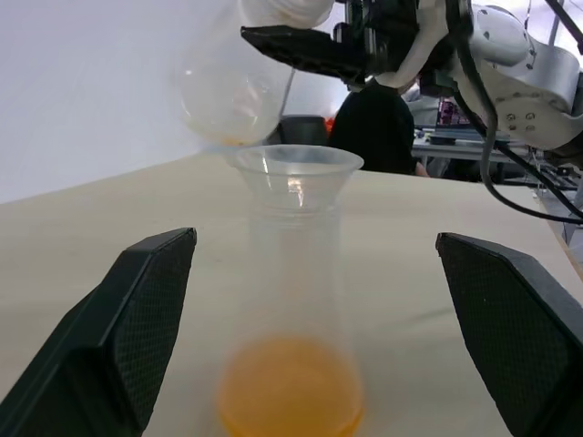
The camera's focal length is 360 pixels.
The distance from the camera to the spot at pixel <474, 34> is 20.9cm.
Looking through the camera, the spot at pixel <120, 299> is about 6.2cm away.
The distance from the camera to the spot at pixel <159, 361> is 7.4cm.
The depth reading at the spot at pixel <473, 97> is 23.2cm.
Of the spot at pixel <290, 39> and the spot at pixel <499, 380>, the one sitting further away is the spot at pixel <290, 39>.
